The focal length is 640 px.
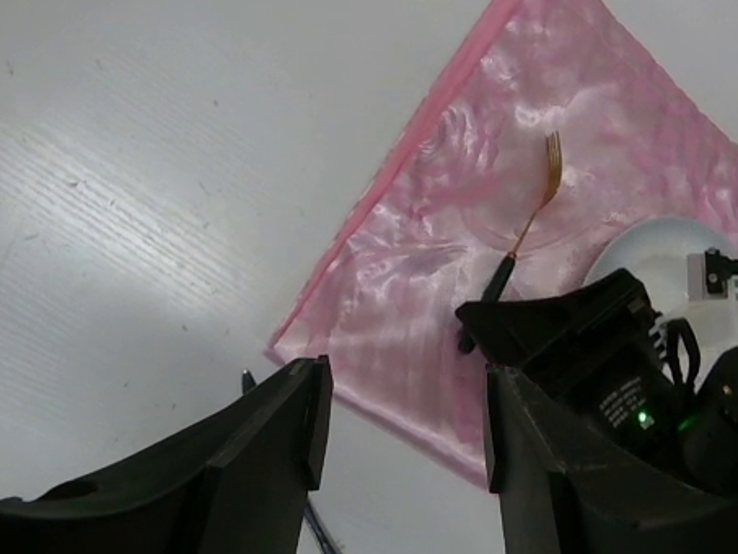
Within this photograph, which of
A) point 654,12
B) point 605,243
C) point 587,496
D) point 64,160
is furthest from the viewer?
point 654,12

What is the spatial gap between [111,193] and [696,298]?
1.214 feet

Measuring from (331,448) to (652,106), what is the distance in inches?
15.52

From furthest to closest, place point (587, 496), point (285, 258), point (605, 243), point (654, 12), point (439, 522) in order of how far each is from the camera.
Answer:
point (654, 12), point (605, 243), point (439, 522), point (285, 258), point (587, 496)

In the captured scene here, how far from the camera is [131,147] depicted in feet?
1.38

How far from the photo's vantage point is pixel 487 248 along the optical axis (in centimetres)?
49.3

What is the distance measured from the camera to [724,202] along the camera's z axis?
561mm

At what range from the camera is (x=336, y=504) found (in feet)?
1.50

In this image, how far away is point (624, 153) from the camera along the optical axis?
0.53 meters

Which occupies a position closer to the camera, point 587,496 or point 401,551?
point 587,496

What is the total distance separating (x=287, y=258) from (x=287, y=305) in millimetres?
33

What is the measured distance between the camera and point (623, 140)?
0.53 metres

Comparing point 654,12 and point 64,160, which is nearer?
point 64,160

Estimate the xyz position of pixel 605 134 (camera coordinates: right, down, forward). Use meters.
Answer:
(0.198, -0.120, 0.525)

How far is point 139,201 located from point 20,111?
0.08 m

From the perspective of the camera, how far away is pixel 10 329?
398 mm

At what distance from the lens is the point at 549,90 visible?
1.678 ft

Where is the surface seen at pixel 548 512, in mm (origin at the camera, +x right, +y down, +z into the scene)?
(22, 29, 76)

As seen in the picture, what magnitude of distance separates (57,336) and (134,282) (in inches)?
2.14

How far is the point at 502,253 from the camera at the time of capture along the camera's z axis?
49.7cm

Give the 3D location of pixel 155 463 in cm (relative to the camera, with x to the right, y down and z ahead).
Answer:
(-2.9, 2.5, 8.9)

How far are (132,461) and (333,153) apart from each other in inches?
15.29
